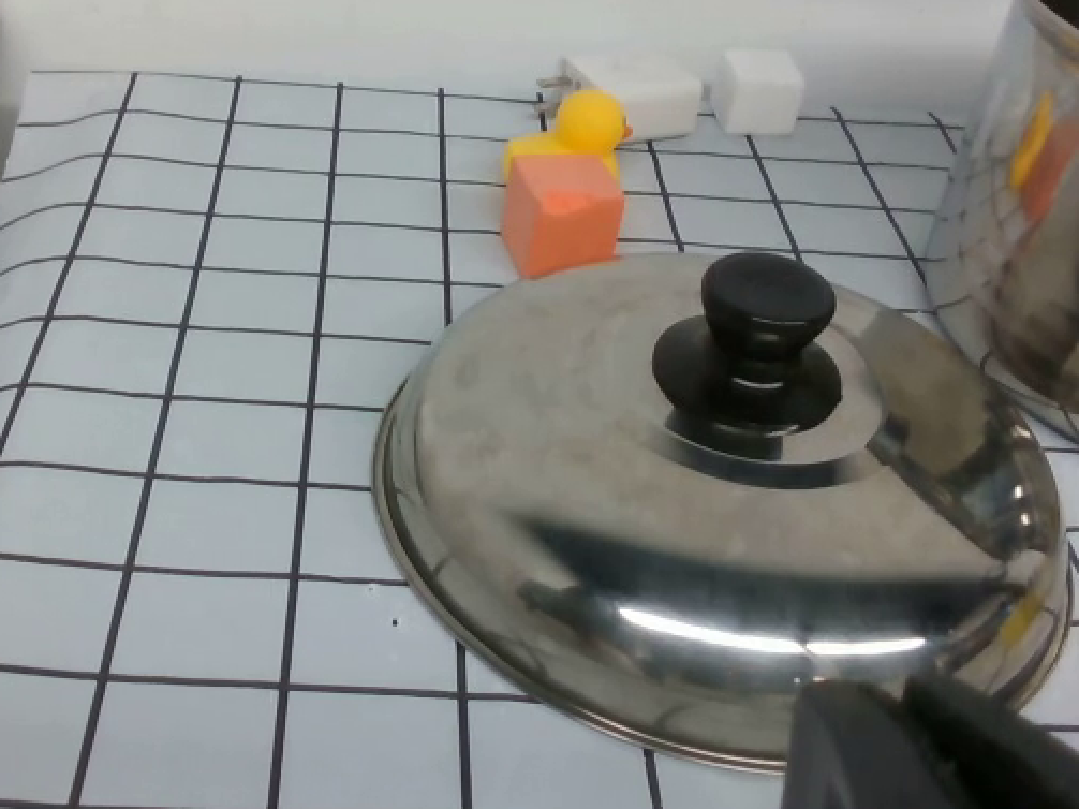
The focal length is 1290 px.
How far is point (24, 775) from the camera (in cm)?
32.6
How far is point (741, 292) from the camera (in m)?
0.36
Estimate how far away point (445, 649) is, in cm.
36.4
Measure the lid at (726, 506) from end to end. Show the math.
Physical size ~ 19.6 cm
Edge pixels: (410, 579), (1033, 437)
Size in the image = sqrt((1033 - 410)**2 + (579 - 437)**2) = 639 px
